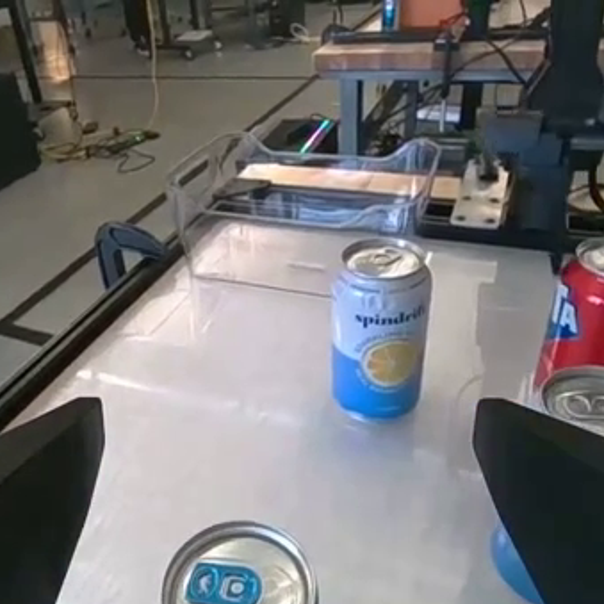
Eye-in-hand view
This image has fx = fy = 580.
Suppose the silver can at column 237, row 587 and the silver-blue can at column 380, row 291 switched positions. On which side of the silver-blue can at column 380, row 291 would the silver can at column 237, row 587 then be, right or left? Answer in JSON.
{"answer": "right"}
Looking through the back of a transparency of this image, is the silver can at column 237, row 587 on the right or left of the silver-blue can at column 380, row 291? Answer in JSON.
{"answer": "right"}
If a point cloud filter discards everything beyond a cutoff distance, which of the silver can at column 237, row 587 or the silver-blue can at column 380, row 291 could survive while the other is cut? Answer in JSON.
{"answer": "the silver can"}
